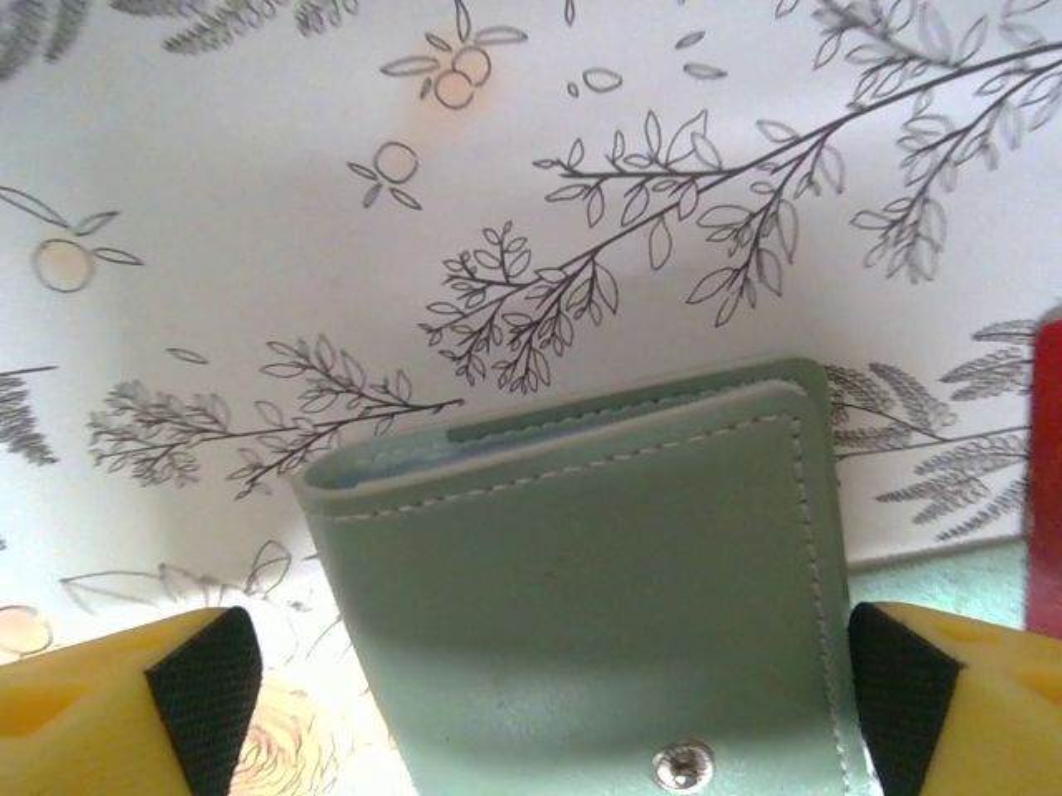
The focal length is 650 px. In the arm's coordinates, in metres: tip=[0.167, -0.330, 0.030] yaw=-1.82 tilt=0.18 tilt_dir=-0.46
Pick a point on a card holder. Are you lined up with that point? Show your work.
Card holder: at (598, 566)
Spot straight below the gripper: (549, 635)
Error right in the picture ≈ 0.006 m
Error up in the picture ≈ 0.015 m
Picture right, in the arm's axes = (cos(yaw), sin(yaw)) = (cos(-1.82), sin(-1.82)) = (-0.247, -0.969)
Picture up, in the arm's axes = (-sin(yaw), cos(yaw)) = (0.969, -0.247)
Move = error right × picture right + error up × picture up = 0.006 × (-0.247, -0.969) + 0.015 × (0.969, -0.247) = (0.013, -0.010) m
Target = tip + move = (0.167, -0.330) + (0.013, -0.010) = (0.180, -0.340) m
Distance to move = √(0.013² + (-0.010)²) = 0.016 m
Lined up (within 0.02 m)? 0.016 < 0.02, so yes
